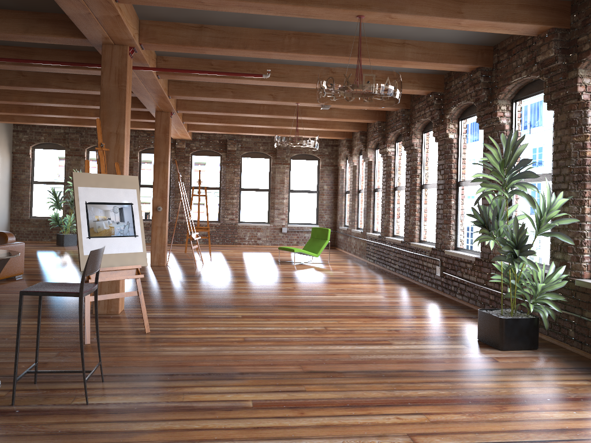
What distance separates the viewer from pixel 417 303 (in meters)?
7.03

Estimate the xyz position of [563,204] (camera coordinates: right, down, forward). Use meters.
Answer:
(2.66, 0.07, 5.08)

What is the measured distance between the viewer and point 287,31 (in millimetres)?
6113

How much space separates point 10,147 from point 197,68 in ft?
30.9

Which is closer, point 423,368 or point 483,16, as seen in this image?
point 423,368

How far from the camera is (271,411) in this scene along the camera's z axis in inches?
128

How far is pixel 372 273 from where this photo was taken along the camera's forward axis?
10090 mm

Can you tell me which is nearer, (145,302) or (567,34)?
(567,34)

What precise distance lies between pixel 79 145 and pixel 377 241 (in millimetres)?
8919

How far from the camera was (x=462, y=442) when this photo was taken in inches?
114

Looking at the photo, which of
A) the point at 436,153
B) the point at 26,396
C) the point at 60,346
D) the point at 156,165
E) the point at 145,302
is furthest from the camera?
the point at 156,165

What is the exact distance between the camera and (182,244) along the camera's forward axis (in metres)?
15.0

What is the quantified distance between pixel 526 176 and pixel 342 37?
279cm

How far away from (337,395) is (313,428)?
22.5 inches

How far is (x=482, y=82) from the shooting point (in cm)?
645

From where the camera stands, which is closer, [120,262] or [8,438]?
[8,438]

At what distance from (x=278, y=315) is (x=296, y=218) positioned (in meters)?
9.59

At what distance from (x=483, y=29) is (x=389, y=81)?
137cm

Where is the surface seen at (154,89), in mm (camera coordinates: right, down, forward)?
(-2237, -1732, 8139)

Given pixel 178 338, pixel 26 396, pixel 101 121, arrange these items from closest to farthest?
pixel 26 396
pixel 178 338
pixel 101 121

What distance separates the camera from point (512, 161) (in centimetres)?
484

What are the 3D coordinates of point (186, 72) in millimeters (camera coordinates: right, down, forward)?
(-1448, -1655, 6769)

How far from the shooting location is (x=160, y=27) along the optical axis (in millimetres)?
5914
